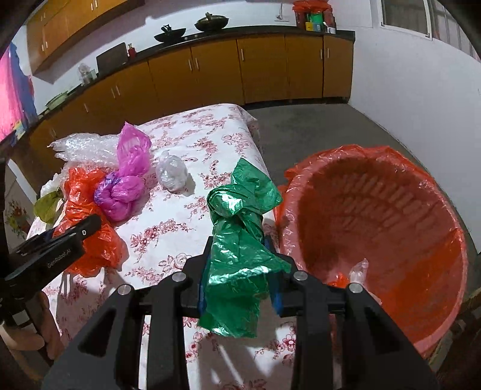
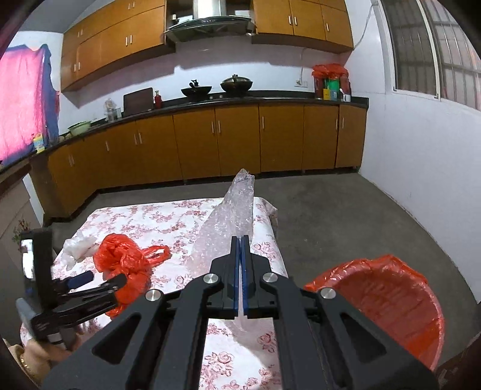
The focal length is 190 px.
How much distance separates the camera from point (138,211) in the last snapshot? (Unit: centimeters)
approximately 47.2 cm
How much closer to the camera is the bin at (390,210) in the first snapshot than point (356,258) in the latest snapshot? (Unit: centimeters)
59.0 cm
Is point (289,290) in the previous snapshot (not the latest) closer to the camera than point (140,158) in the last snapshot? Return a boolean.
true
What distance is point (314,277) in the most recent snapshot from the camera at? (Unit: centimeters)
approximately 79.1 cm
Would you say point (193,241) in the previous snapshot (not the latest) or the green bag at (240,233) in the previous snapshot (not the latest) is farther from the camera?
point (193,241) in the previous snapshot (not the latest)
